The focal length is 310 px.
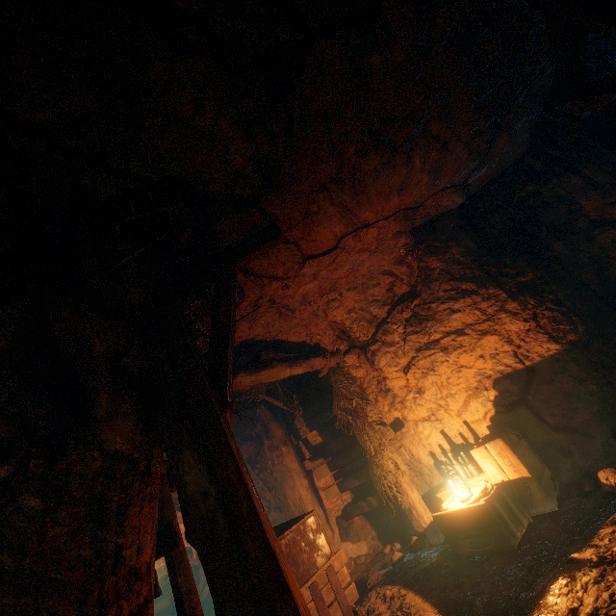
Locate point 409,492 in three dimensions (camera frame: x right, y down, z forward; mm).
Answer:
(1947, 3535, 5906)

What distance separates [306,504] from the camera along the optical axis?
7.47 metres

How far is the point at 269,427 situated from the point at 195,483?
7645 mm

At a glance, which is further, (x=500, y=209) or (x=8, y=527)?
(x=500, y=209)

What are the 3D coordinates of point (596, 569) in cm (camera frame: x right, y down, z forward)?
(259, 235, 277)

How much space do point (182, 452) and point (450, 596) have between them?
13.6 feet

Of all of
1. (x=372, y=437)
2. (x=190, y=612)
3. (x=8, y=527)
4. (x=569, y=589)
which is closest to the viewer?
(x=8, y=527)

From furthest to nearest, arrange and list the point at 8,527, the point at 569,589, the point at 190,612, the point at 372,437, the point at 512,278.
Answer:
the point at 372,437, the point at 512,278, the point at 190,612, the point at 569,589, the point at 8,527

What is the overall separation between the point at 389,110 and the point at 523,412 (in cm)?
517

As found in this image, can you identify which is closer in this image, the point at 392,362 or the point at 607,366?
the point at 607,366

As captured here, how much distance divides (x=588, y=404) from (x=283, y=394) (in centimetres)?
601

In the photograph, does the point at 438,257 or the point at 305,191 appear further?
the point at 438,257

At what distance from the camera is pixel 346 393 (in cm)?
666

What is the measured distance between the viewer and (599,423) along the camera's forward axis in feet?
14.2

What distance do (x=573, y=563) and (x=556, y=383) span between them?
258 cm

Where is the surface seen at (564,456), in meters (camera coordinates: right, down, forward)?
(3.98, 2.31, 4.78)

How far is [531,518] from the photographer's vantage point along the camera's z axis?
4.41 meters

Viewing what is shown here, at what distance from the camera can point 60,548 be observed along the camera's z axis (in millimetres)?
1982

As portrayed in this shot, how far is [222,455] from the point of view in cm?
234

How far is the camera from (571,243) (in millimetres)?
4879

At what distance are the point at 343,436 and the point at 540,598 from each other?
14.5 feet

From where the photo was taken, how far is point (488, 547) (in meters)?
4.29

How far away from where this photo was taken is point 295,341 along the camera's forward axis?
6531 millimetres
